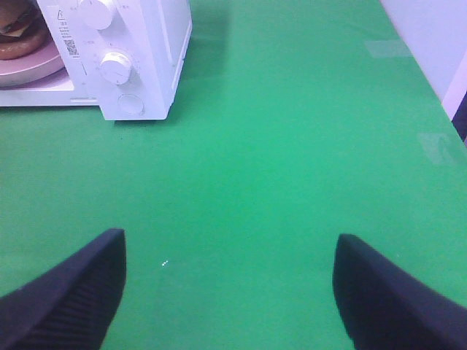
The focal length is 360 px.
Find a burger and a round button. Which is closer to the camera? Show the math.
Burger: at (23, 28), depth ≈ 51.8 cm
Round button: at (98, 14), depth ≈ 40.5 cm
Depths: 40.5 < 51.8
Closer: round button
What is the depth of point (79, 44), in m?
0.451
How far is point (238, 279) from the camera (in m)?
0.371
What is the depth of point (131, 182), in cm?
47.0
